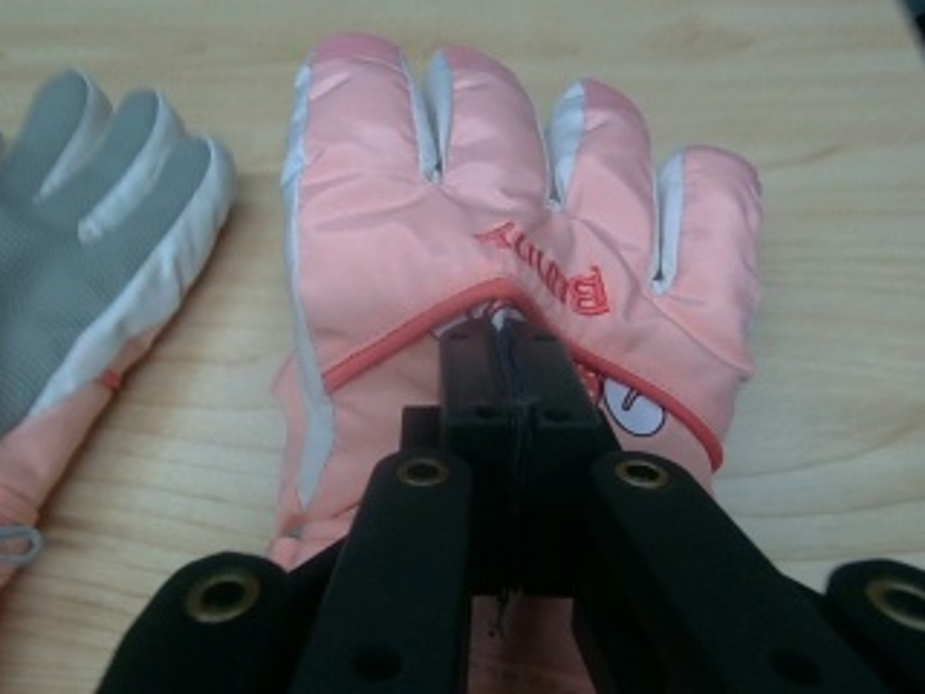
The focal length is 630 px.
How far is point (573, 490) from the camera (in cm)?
7.8
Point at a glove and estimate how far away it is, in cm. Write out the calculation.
Position in the image: (469, 212)
Endpoints: (292, 299), (749, 312)
Size in pixels = sqrt((749 - 292)^2 + (312 - 299)^2) = 457 px
Physical size: about 9.5 cm
Depth = focal length * physical size / size in pixels = 630 * 9.5 / 457 = 13.1 cm
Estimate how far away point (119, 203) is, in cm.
19.6
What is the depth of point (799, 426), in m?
0.17
